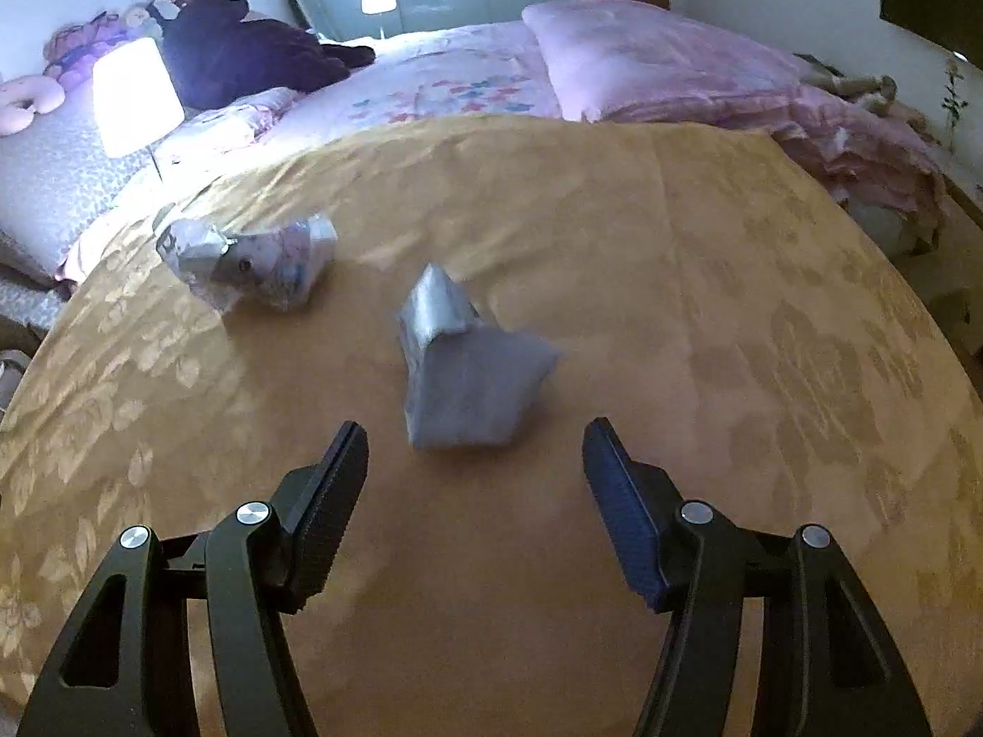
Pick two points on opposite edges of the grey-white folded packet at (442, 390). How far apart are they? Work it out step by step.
Real size ≈ 4.4 cm
Opposite edges: (408, 439), (490, 324)
Size in pixels = sqrt((490 - 408)^2 + (439 - 324)^2) = 141 px
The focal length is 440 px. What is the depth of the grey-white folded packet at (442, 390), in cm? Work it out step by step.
Distance from the camera = focal length * real size / size in pixels = 440 * 4.4 / 141 = 13.7 cm
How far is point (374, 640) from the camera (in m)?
0.097
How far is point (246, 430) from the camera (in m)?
0.151
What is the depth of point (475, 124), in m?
0.341
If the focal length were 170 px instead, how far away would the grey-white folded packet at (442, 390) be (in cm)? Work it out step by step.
Distance from the camera = focal length * real size / size in pixels = 170 * 4.4 / 141 = 5.3 cm
